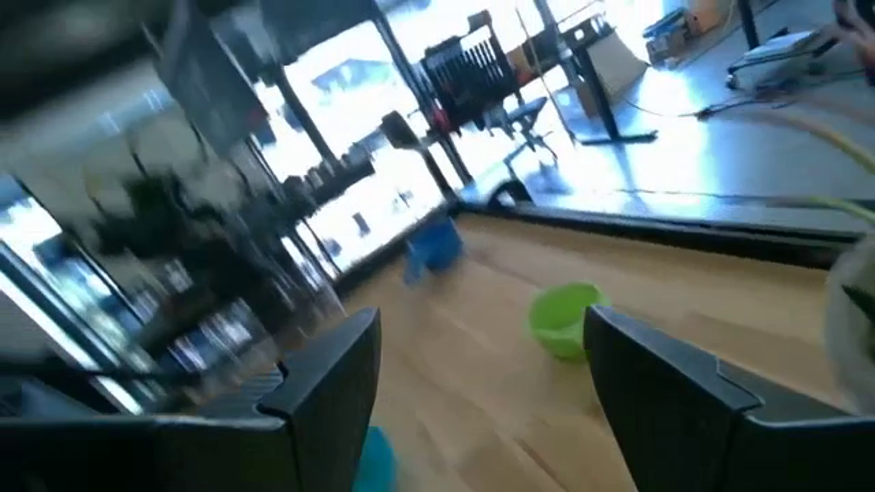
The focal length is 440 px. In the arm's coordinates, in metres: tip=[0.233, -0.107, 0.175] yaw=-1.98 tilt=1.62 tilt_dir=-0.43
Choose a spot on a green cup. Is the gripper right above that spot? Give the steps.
Green cup: at (557, 309)
Where the gripper would land: below the picture
Offset right in the picture ≈ 0.015 m
Offset up in the picture ≈ 0.255 m
Picture right, in the arm's axes = (cos(yaw), sin(yaw)) = (cos(-1.98), sin(-1.98)) = (-0.398, -0.917)
Picture up, in the arm's axes = (-sin(yaw), cos(yaw)) = (0.917, -0.398)
Move = offset right * picture right + offset up * picture up = 0.015 * (-0.398, -0.917) + 0.255 * (0.917, -0.398) = (0.228, -0.115) m
New position = tip + move = (0.233, -0.107) + (0.228, -0.115) = (0.461, -0.222) m
Length of the move = sqrt(0.228^2 + (-0.115)^2) = 0.255 m
Lined up (within 0.02 m)? 0.255 >= 0.02, so no
